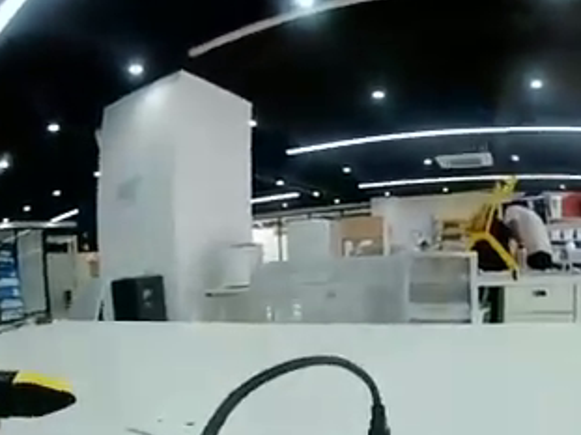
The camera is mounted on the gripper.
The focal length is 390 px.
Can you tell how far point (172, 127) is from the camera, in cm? approximately 295 cm
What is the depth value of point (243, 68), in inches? approximately 147 in
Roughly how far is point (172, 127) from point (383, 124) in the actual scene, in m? approximately 2.96 m
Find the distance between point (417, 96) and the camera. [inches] approximately 167 in
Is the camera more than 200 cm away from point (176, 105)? yes
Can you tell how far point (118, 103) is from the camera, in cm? approximately 329 cm
